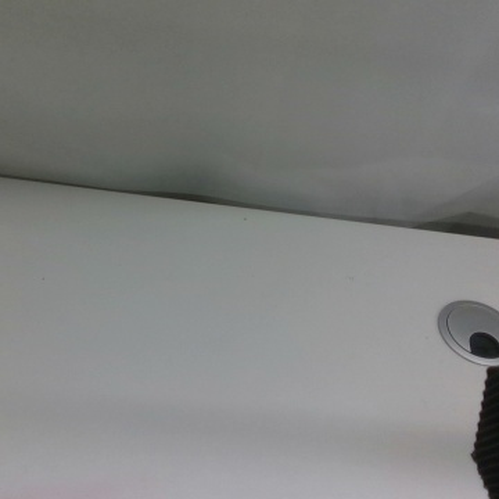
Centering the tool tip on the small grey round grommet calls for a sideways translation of 189 mm right.
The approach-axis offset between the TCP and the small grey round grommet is 295 mm.
